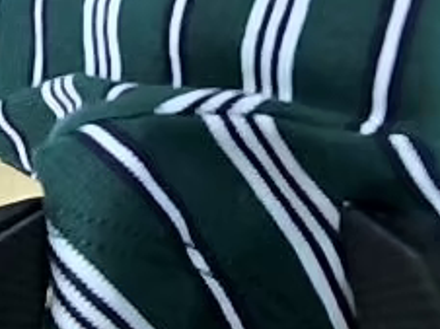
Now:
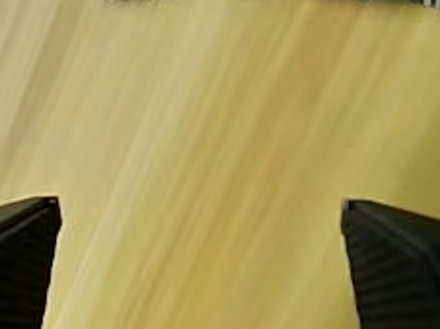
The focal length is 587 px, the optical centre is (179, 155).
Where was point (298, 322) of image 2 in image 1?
out of view
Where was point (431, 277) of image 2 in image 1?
on the gripper
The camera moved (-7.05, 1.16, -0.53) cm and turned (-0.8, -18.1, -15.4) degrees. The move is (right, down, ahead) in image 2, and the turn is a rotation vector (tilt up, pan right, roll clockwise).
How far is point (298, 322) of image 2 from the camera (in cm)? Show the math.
Same point in image 1: out of view, so can't triangulate
Depth by eye ≈ 17.0 cm
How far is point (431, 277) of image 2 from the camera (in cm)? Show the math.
Same point in image 1: it moves with the camera, so can't triangulate
Depth by eye ≈ 6.9 cm
